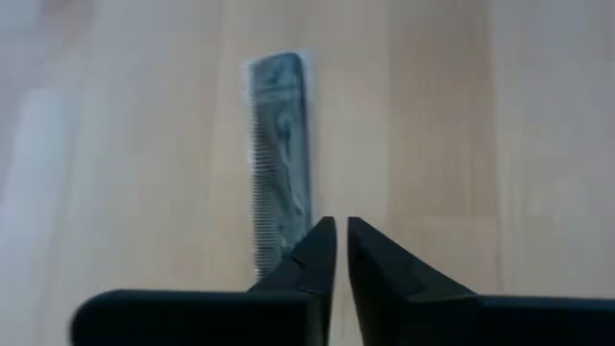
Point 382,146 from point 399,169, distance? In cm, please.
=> 1.4 cm.
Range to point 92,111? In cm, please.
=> 19.6 cm.
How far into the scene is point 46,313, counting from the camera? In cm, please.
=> 17.8 cm.
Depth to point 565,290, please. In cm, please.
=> 12.8 cm.
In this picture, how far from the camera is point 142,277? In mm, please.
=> 169 mm.
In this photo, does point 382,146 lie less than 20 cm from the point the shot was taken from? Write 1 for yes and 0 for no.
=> 1
